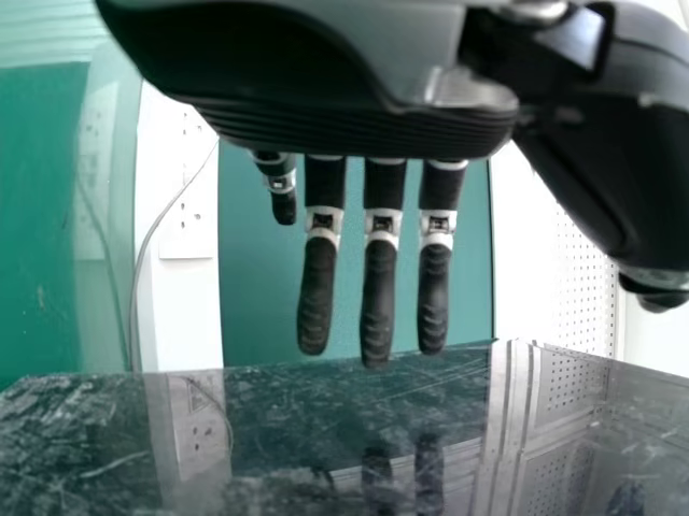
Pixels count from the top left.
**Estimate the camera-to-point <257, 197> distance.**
74.6 cm

